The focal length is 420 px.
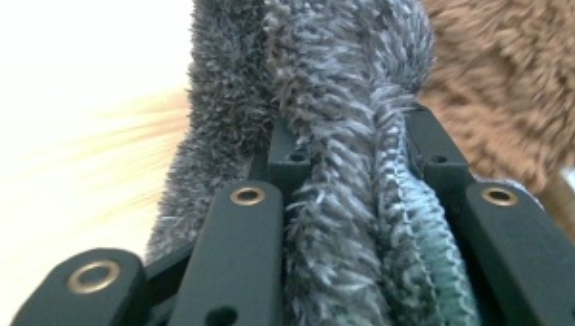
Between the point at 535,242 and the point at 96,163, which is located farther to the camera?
the point at 96,163

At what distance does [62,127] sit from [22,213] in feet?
0.157

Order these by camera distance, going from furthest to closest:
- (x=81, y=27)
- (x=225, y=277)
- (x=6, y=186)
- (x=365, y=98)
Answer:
1. (x=81, y=27)
2. (x=6, y=186)
3. (x=365, y=98)
4. (x=225, y=277)

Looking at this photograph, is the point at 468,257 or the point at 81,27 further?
the point at 81,27

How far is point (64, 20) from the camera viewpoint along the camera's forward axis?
0.264 metres

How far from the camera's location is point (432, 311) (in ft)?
0.204

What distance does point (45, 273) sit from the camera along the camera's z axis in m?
0.180

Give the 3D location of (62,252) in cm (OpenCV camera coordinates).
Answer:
(-9.4, 3.7, 18.4)

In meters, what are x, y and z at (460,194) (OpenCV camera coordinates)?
(0.033, 0.006, 0.076)

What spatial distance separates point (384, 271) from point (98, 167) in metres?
0.174

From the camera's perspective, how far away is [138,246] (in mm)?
187

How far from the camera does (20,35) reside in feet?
0.833

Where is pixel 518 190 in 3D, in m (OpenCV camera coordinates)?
(0.043, 0.005, 0.074)

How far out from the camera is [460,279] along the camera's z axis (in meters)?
0.063

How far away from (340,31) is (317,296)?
0.060m

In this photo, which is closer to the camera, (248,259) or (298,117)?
(248,259)

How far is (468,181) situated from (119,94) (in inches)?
7.95

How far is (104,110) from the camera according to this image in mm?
226

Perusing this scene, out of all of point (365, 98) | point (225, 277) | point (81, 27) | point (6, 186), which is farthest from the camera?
point (81, 27)

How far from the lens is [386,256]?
7.1 cm

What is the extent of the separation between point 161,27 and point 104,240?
141 mm

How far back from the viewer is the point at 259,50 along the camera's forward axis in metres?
0.115
